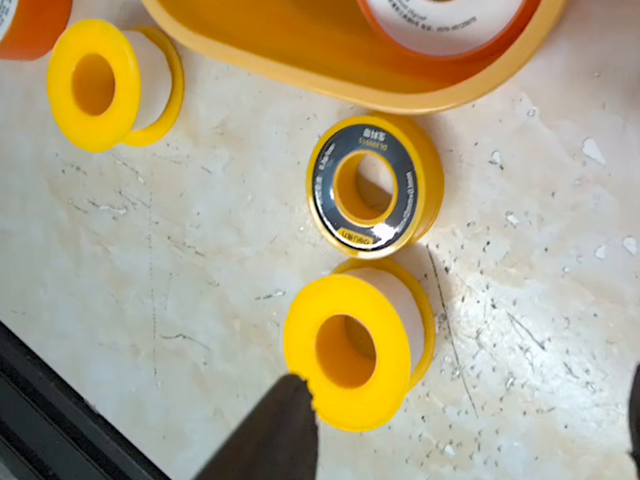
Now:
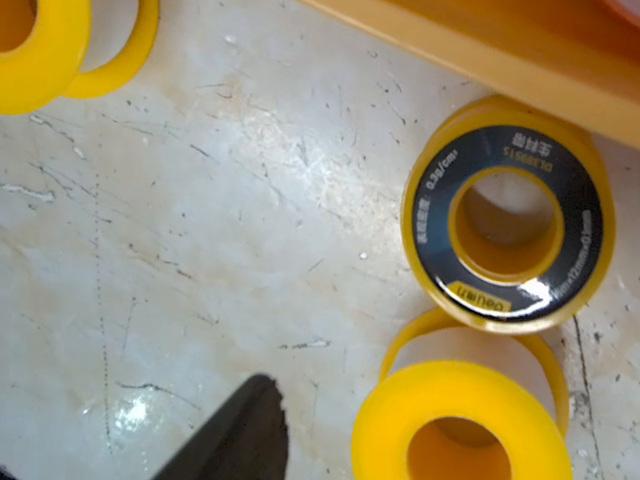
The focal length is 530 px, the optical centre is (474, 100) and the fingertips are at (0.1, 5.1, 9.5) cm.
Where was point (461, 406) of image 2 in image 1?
[343, 306]
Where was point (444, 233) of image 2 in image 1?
[330, 197]
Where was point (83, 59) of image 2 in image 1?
[139, 116]
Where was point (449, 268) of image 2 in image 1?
[336, 219]
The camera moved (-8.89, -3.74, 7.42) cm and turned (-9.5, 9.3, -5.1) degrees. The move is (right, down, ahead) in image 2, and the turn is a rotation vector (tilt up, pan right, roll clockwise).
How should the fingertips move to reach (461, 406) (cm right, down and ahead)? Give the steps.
Match in image 1: (343, 306)
Lens distortion: small
With the camera's turn undone = (343, 306) rotated by (9.5, -9.3, 5.1) degrees = (241, 203)
Shift in x = 241 - 461 = -220 px
Pixels from centre = 241 - 474 = -233 px
Depth = (focal length * move right - pixels from centre * move ahead) / shift = (530 * (-8.89) - (-233) * 7.42) / (-220) = (-4711.7 - (-1728.86)) / (-220) = -2982.84 / (-220) = 13.6 cm
Right of the camera ~ -0.3 cm
Down from the camera ~ 7.4 cm
Offset = (right, down, depth) - fingertips = (-0.3, 7.4, 13.6) - (0.1, 5.1, 9.5) = (-0.4, 2.3, 4.1) cm
Is that point where the fingertips would close? no
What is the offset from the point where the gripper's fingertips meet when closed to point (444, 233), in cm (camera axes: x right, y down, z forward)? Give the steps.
Match in image 1: (330, 197)
Lens distortion: small
With the camera's turn undone = (330, 197) rotated by (9.5, -9.3, 5.1) degrees = (231, 93)
Shift in x = 231 - 444 = -213 px
Pixels from centre = 231 - 474 = -243 px
Depth = (focal length * move right - pixels from centre * move ahead) / shift = (530 * (-8.89) - (-243) * 7.42) / (-213) = (-4711.7 - (-1803.06)) / (-213) = -2908.64 / (-213) = 13.7 cm
Right of the camera ~ -0.8 cm
Down from the camera ~ 3.2 cm
Offset = (right, down, depth) - fingertips = (-0.8, 3.2, 13.7) - (0.1, 5.1, 9.5) = (-0.9, -1.9, 4.2) cm
Is that point where the fingertips would close? no
